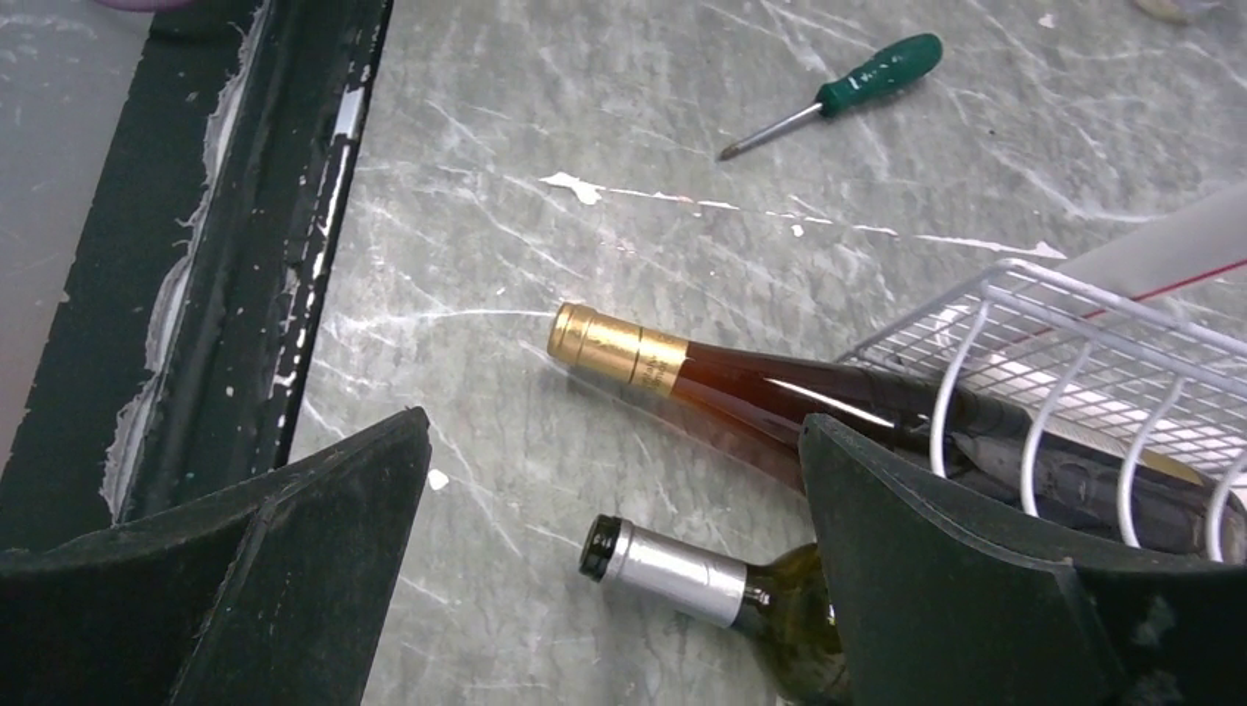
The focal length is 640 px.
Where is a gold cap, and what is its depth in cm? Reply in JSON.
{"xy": [599, 341], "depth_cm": 29.5}
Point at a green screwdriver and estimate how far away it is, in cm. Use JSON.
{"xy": [902, 62], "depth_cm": 38.8}
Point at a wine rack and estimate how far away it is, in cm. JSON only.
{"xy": [1037, 346], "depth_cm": 26.9}
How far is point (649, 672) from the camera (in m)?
0.31
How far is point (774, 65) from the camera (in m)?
0.40
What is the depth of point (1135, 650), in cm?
5.2
